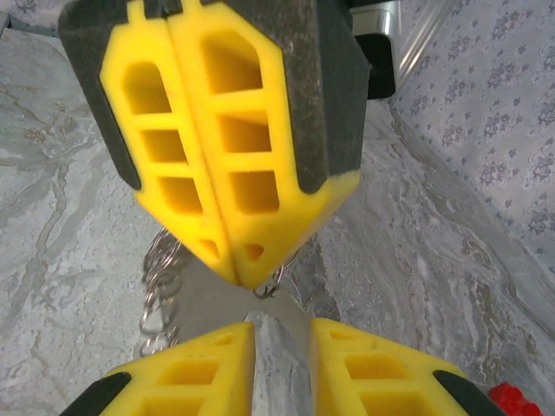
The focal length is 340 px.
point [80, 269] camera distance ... 10.0 inches.
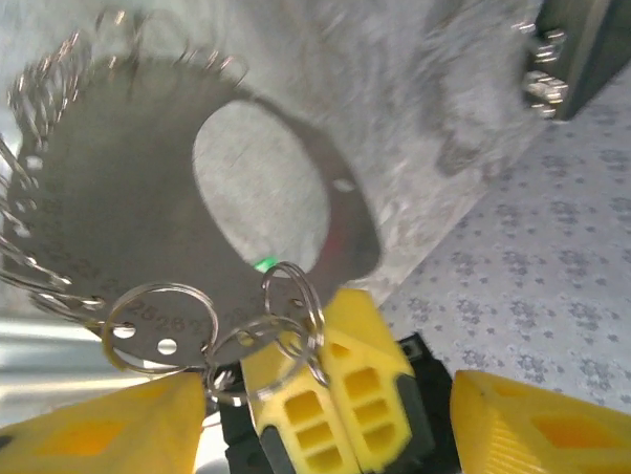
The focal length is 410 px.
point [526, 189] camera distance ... 28.5 inches.
